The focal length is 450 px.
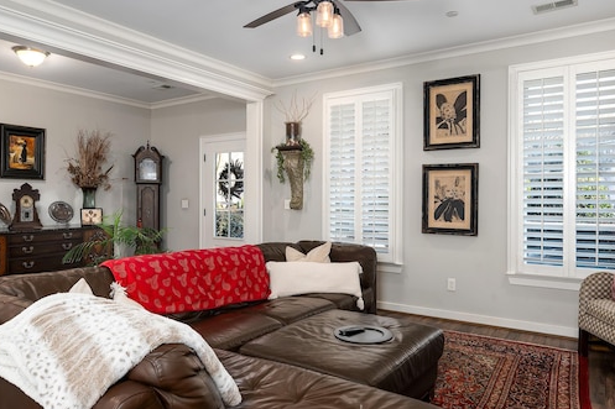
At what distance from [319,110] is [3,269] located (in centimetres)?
381

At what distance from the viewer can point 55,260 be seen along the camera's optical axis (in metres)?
5.09

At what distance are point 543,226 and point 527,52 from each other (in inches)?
61.6

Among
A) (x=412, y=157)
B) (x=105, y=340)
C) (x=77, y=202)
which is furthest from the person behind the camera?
(x=77, y=202)

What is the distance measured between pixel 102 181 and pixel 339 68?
11.5 feet

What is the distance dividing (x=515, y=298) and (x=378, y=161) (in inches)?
72.2

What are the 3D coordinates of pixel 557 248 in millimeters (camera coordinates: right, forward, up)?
(2142, 4066, -377)

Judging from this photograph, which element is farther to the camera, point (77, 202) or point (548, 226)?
point (77, 202)

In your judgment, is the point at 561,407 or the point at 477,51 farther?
the point at 477,51

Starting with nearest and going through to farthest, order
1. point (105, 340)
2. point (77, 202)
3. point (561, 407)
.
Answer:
1. point (105, 340)
2. point (561, 407)
3. point (77, 202)

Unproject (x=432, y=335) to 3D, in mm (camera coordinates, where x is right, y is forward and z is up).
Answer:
(719, 2719, -757)

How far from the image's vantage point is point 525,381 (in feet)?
10.1

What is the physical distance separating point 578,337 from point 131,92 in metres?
5.67

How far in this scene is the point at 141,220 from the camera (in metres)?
6.48

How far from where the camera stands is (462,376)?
10.3 ft

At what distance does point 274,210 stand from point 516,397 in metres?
3.36

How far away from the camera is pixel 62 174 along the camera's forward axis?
18.7 ft

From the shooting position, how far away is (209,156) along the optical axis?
634cm

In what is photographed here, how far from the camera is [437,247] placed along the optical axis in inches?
182

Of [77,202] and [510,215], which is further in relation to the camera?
[77,202]

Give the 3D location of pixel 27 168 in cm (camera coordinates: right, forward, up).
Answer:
(-339, 530, 43)

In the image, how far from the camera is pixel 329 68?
5.09 meters

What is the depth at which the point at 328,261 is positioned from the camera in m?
4.20
